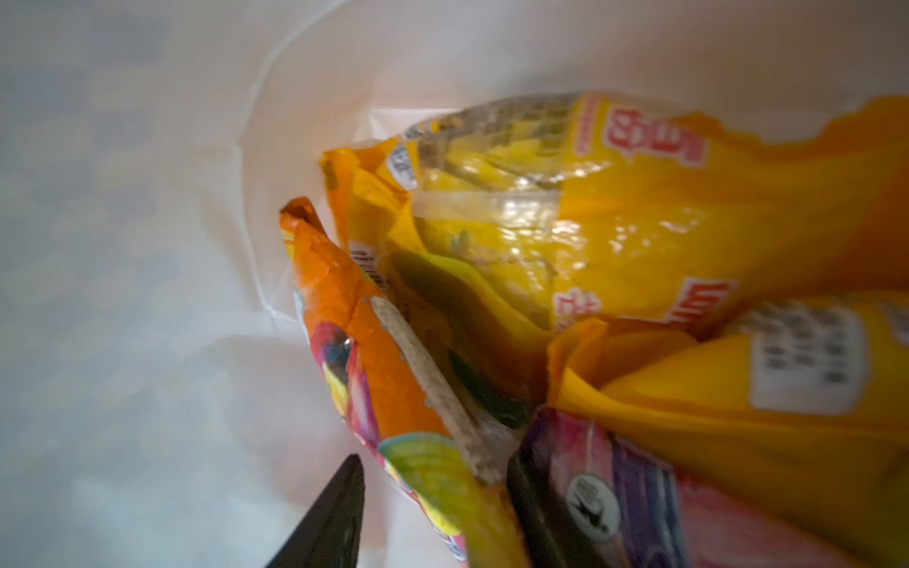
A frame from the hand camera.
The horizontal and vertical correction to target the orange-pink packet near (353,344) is two centimetres left and four centimetres up.
